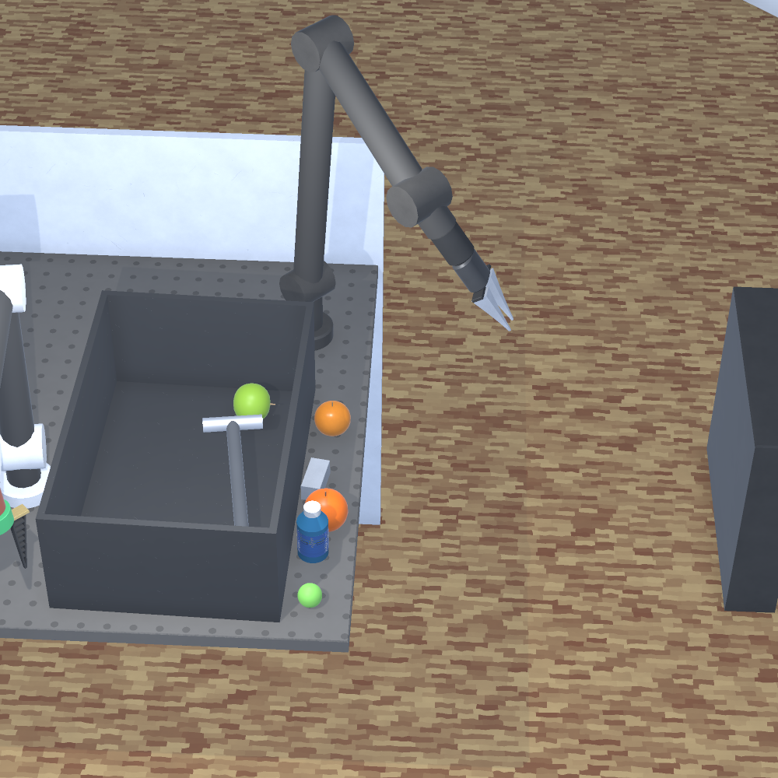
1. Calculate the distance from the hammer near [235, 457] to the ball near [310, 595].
0.33 meters
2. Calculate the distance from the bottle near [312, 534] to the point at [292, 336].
0.46 meters
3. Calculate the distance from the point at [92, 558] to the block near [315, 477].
0.48 meters
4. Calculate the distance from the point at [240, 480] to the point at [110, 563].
0.32 meters
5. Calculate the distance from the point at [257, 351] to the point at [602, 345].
1.60 meters
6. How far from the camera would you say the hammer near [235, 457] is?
3.55 meters
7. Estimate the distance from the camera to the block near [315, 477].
3.58 meters
